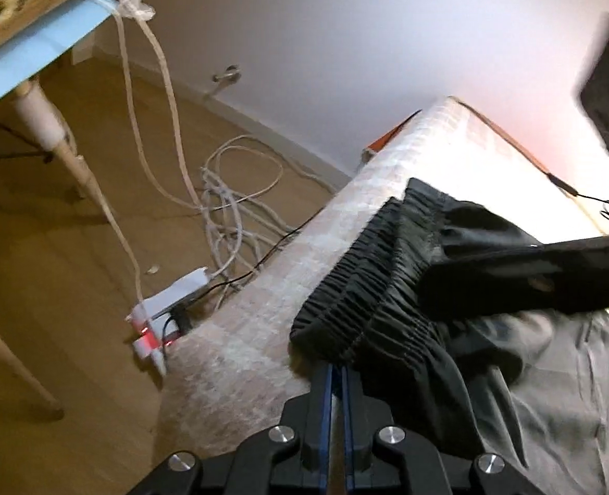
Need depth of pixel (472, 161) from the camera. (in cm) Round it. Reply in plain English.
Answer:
The depth of pixel (472, 161) is 31 cm.
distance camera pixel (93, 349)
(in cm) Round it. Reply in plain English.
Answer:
Measured from the camera, pixel (93, 349) is 40 cm away.
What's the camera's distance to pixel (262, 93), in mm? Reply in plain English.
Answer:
In camera coordinates, pixel (262, 93) has a depth of 742 mm.
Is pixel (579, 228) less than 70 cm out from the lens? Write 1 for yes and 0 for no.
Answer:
1
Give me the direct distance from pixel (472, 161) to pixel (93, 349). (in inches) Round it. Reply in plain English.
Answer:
The actual distance between pixel (472, 161) and pixel (93, 349) is close to 23 in.
